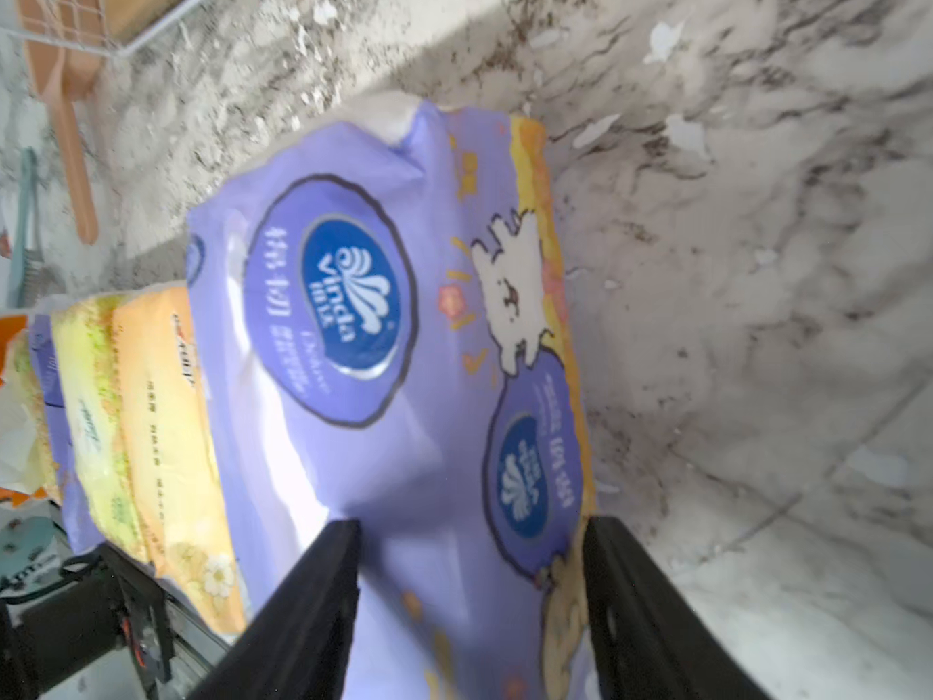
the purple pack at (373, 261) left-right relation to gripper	left
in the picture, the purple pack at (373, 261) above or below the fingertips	above
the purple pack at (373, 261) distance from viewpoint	8 centimeters
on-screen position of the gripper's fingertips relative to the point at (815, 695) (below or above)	above
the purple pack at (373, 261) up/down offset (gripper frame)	up: 6 centimeters
